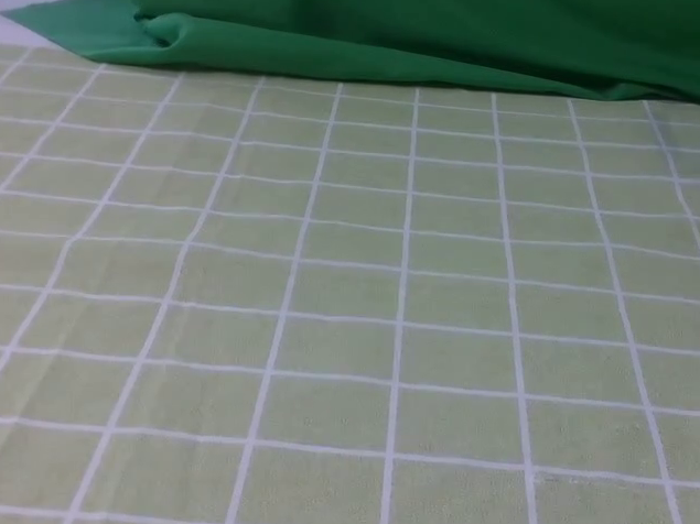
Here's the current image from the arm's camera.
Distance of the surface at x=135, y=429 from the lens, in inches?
Roughly 14.4 in.
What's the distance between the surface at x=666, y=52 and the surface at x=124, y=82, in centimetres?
roughly 34.6 cm
